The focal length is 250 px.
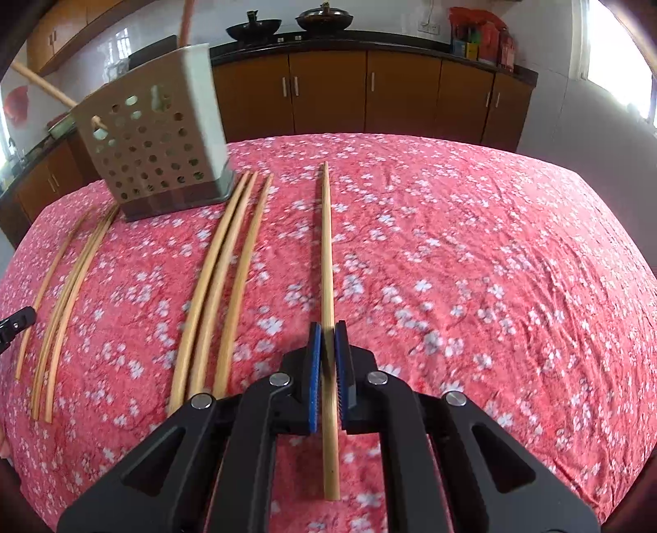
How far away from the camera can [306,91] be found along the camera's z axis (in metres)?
1.043

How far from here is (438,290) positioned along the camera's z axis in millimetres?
148

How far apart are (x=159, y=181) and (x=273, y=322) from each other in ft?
0.560

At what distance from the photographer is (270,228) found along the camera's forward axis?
188 mm

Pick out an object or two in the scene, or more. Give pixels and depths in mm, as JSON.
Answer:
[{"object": "smooth round bamboo chopstick", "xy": [327, 254], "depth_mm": 163}, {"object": "floral cloth", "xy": [472, 267], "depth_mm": 160}]

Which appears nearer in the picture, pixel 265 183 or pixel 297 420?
pixel 297 420

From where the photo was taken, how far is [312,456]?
0.092m

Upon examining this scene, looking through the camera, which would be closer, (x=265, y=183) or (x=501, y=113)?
(x=265, y=183)

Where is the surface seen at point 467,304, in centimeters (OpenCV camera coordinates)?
(8.7, 2.4, 14.0)

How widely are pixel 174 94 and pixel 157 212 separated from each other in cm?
12.3

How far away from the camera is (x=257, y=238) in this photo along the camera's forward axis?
0.182 m

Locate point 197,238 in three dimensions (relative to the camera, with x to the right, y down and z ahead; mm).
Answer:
(-105, -23, 185)

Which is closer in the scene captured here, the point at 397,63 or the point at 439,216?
the point at 439,216

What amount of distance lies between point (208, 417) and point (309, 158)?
0.261m

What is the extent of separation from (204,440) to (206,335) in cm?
8.8

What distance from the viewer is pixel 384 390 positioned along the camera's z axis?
6.6cm

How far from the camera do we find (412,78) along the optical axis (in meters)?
1.008

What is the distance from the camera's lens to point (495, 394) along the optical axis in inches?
4.04
